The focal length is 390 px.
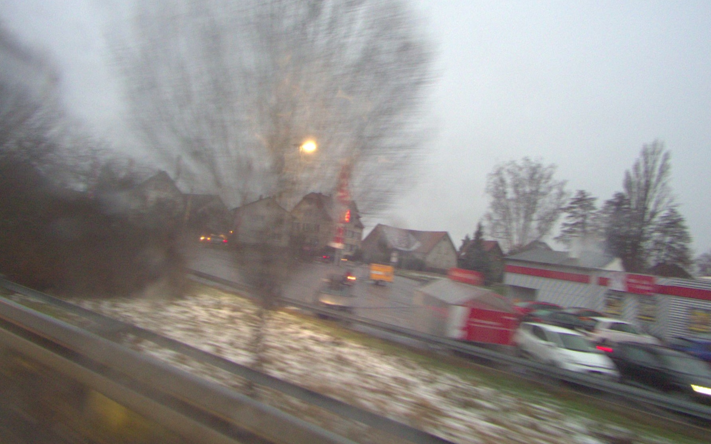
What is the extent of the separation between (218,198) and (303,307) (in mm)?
12726

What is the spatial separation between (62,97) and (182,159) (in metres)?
9.46

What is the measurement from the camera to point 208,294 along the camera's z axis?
19.9 m

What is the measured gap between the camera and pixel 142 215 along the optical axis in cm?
1961

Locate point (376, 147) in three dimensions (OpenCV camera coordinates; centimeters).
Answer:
(33, -112, 628)

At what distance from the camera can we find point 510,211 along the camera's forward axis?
71.7 meters

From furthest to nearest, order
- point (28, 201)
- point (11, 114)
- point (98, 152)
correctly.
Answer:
point (98, 152), point (28, 201), point (11, 114)

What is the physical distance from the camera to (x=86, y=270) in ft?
52.0

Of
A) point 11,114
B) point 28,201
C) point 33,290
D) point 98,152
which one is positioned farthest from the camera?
point 98,152

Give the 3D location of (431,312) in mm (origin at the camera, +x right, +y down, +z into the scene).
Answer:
(3659, 4258, 19171)

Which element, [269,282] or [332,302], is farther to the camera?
[332,302]

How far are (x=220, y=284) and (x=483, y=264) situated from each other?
146ft

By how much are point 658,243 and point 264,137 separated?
88.6 m

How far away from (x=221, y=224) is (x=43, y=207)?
16560 mm

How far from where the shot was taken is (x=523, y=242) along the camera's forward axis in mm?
69824

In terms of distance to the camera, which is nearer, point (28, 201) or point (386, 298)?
point (28, 201)

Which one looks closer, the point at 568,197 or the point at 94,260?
the point at 94,260

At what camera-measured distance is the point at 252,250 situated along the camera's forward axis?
6315 millimetres

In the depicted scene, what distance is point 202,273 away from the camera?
22.6 metres

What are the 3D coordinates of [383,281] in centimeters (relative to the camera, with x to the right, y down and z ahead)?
(264, 557, 3794)

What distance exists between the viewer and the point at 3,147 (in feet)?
37.4

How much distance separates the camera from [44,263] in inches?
605

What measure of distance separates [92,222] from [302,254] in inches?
553
